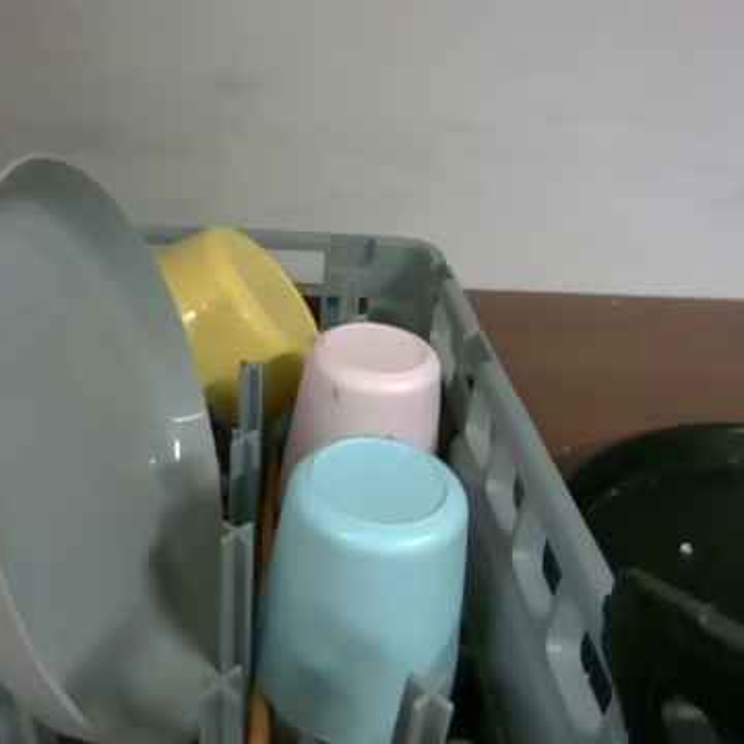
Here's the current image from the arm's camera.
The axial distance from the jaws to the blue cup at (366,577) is 0.079 m.
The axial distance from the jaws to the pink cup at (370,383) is 0.170 m.
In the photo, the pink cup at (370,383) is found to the right of the gripper.
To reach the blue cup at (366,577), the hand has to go right.
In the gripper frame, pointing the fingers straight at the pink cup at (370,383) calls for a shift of 0.036 m to the right and 0.050 m down.
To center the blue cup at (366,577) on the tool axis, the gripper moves 0.025 m to the right and 0.068 m down.
